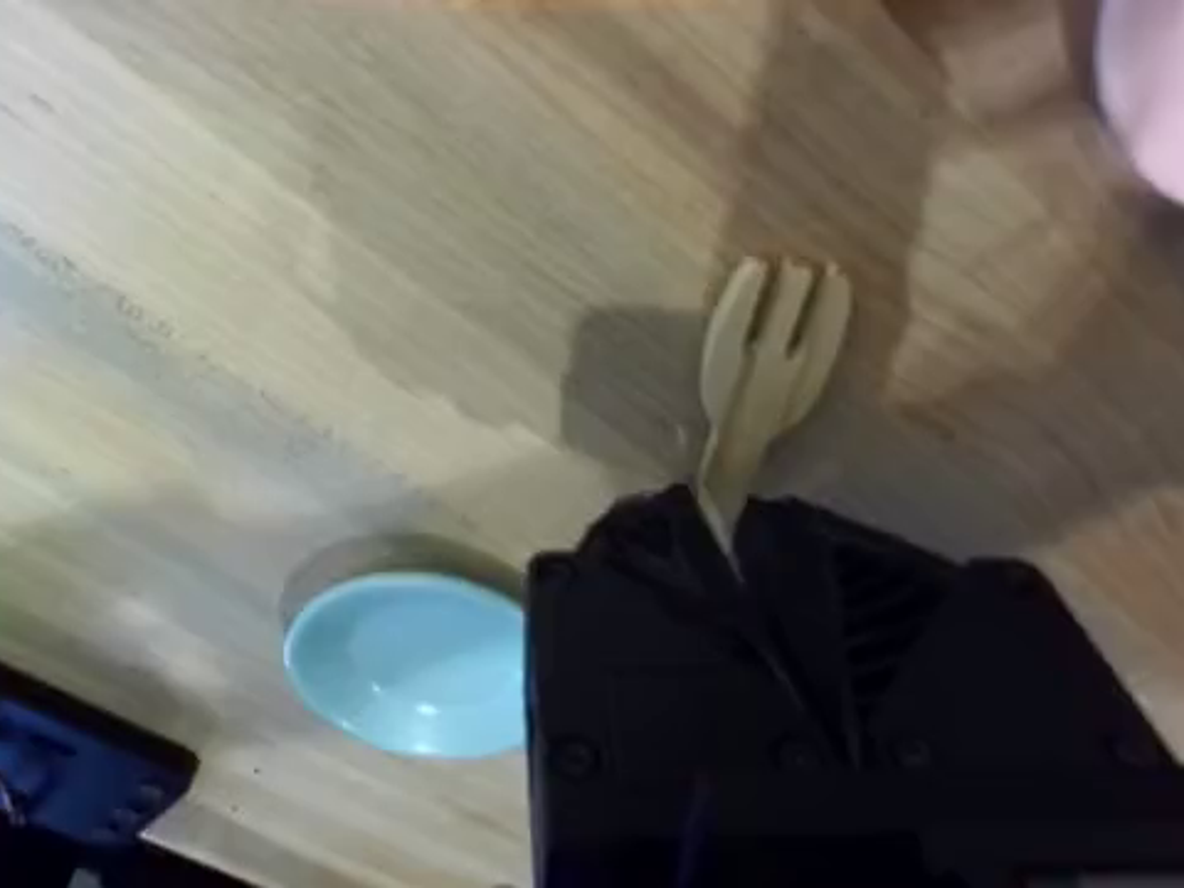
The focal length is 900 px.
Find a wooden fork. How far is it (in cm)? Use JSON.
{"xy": [768, 346], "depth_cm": 19.5}
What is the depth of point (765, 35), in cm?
14.8
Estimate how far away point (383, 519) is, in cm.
22.7
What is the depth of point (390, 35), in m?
0.153
